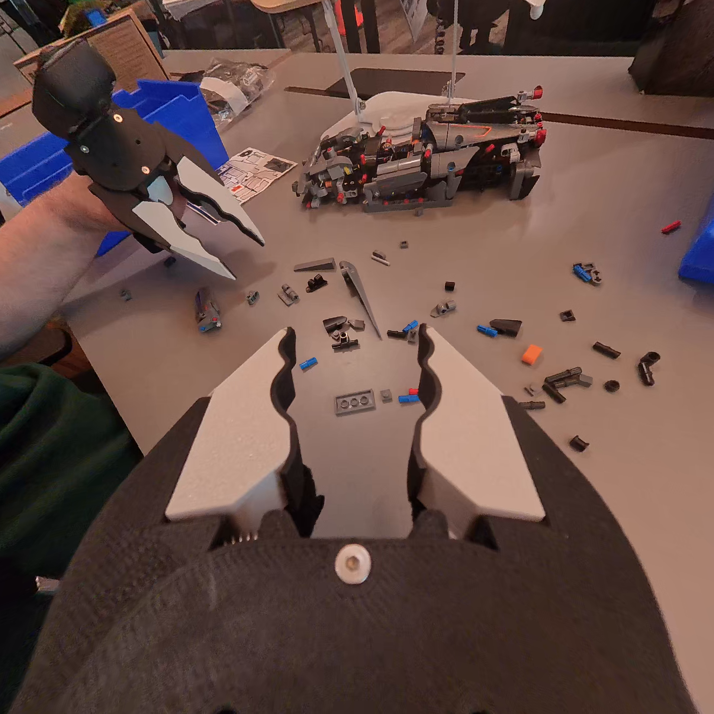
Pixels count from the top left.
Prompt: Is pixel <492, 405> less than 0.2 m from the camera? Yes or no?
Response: Yes.

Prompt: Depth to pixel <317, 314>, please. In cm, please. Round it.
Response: 30 cm.

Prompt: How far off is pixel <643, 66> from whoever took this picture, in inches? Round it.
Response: 14 in.

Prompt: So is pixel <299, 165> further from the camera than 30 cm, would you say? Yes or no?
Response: Yes.

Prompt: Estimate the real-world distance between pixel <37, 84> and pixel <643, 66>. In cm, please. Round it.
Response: 60 cm.

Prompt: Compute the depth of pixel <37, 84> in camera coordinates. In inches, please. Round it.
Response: 8 in.

